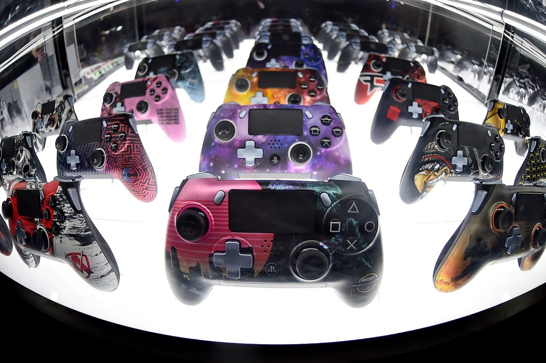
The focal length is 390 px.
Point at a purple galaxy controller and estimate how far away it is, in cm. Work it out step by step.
Position in the image: (276, 142)
Opposite edges: (203, 141), (348, 143)
Apparent size = sqrt((348 - 203)^2 + (143 - 141)^2) = 145 px
True size: about 14.8 cm
Distance from the camera = focal length * true size / apparent size = 390 * 14.8 / 145 = 39.8 cm
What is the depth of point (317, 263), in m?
0.296
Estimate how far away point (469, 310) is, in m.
0.327
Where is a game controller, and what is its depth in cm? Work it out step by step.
Position in the image: (274, 236)
Opposite edges: (167, 235), (379, 240)
Apparent size = sqrt((379 - 167)^2 + (240 - 235)^2) = 212 px
True size: about 16.3 cm
Distance from the camera = focal length * true size / apparent size = 390 * 16.3 / 212 = 30.0 cm
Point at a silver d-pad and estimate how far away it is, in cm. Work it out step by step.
Position in the image: (233, 259)
Opposite edges: (216, 252), (249, 267)
Apparent size = sqrt((249 - 216)^2 + (267 - 252)^2) = 36 px
True size: about 2.8 cm
Distance from the camera = focal length * true size / apparent size = 390 * 2.8 / 36 = 30.3 cm
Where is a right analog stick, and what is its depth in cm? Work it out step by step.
Position in the image: (311, 262)
Opposite edges: (306, 279), (316, 244)
Apparent size = sqrt((316 - 306)^2 + (279 - 244)^2) = 36 px
True size: about 2.8 cm
Distance from the camera = focal length * true size / apparent size = 390 * 2.8 / 36 = 30.3 cm
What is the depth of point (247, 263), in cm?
30.0
